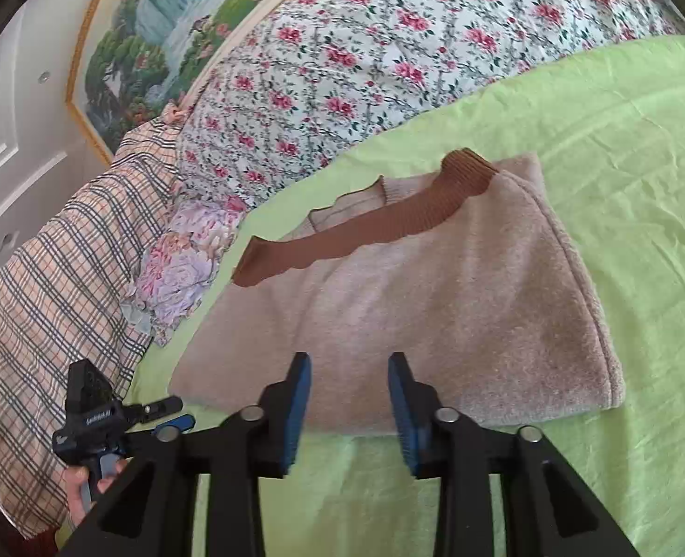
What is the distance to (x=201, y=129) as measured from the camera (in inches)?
23.46

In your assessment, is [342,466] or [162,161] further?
[162,161]

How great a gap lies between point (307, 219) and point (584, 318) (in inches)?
16.74

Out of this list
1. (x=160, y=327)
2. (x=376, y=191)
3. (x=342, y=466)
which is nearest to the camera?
(x=342, y=466)

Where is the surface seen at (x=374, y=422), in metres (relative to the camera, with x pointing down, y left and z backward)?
(0.082, -0.018, -0.149)

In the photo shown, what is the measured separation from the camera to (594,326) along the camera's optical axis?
89 millimetres

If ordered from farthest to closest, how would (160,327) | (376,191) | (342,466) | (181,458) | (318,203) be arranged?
(160,327)
(318,203)
(376,191)
(342,466)
(181,458)

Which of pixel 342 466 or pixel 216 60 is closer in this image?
pixel 342 466

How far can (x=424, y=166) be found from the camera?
0.363 m

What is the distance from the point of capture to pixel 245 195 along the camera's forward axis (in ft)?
2.319

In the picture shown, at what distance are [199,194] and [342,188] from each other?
51.9cm

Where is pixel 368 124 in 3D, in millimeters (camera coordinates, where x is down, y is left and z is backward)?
(-286, -47, -480)

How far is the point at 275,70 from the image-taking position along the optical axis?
1.426 ft

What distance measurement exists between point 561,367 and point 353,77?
519mm

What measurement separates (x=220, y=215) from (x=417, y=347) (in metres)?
0.719

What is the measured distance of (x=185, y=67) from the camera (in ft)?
2.219

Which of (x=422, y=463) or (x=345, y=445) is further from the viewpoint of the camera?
(x=345, y=445)

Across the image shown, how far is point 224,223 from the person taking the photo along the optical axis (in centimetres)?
72.4

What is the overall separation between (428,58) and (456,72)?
0.052 metres

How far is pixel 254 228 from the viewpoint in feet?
2.087

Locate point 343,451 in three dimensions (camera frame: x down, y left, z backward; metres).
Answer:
(0.111, 0.000, -0.162)

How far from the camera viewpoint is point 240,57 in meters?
0.458

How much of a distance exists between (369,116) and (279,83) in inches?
7.28
